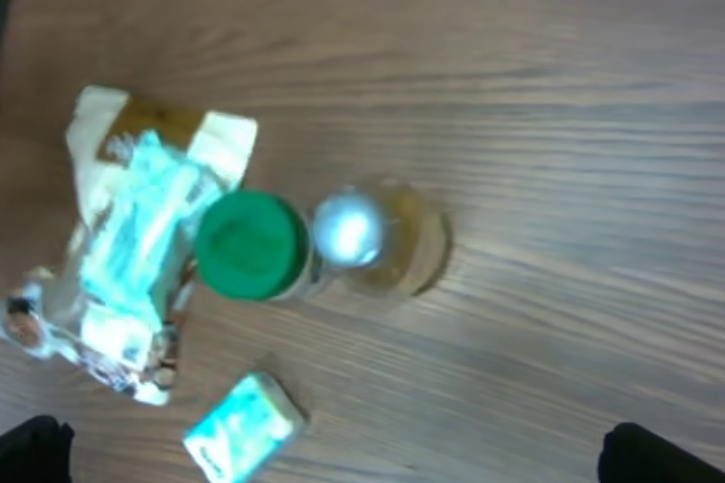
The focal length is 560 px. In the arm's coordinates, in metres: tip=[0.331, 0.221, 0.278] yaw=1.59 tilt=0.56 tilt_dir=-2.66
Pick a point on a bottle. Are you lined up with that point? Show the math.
Bottle: at (260, 265)
Where the gripper would land: (469, 326)
Gap right in the image ≈ -0.113 m
Gap up in the image ≈ 0.038 m
Image right, in the arm's axes = (cos(yaw), sin(yaw)) = (cos(1.59), sin(1.59)) = (-0.019, 1.000)
Image up, in the arm's axes = (-sin(yaw), cos(yaw)) = (-1.000, -0.019)
Move = gap right × image right + gap up × image up = -0.113 × (-0.019, 1.000) + 0.038 × (-1.000, -0.019) = (-0.036, -0.114) m
Goal = tip + move = (0.331, 0.221) + (-0.036, -0.114) = (0.295, 0.107) m
Length of the move = √((-0.036)² + (-0.114)²) = 0.120 m
Lined up (within 0.02 m)? 0.120 ≥ 0.02, so no
